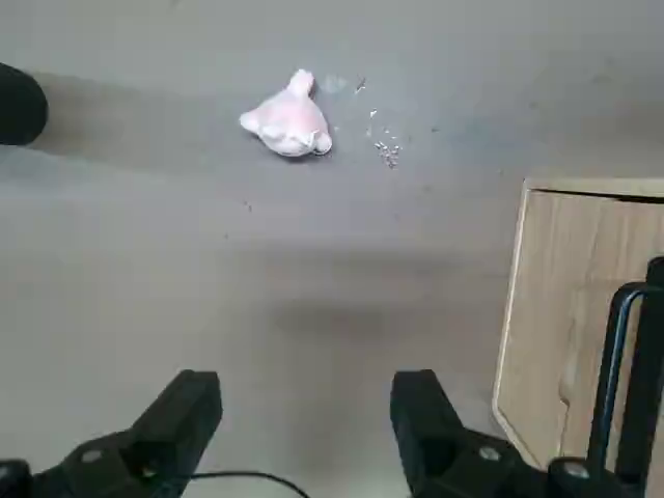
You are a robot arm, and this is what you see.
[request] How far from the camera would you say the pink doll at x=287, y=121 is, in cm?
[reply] 44.7 centimetres
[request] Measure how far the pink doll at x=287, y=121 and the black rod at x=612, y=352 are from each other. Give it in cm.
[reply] 37.5 centimetres
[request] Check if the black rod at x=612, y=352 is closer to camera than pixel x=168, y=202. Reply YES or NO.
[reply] YES
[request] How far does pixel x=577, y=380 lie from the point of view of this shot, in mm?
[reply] 395 millimetres
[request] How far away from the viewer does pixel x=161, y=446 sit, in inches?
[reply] 3.7 inches
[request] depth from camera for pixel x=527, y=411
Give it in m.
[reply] 0.489 metres
